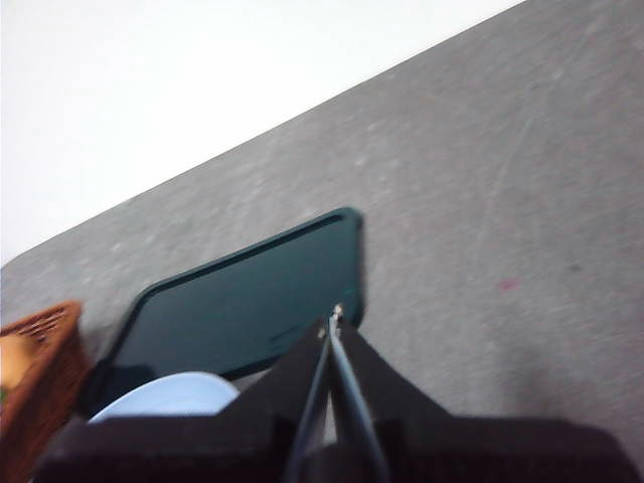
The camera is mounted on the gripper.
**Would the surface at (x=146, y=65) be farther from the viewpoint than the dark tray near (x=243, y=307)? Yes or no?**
yes

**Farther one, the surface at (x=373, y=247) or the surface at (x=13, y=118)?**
the surface at (x=13, y=118)

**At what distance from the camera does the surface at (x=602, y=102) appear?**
around 368 millimeters

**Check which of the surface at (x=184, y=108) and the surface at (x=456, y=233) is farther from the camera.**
the surface at (x=184, y=108)

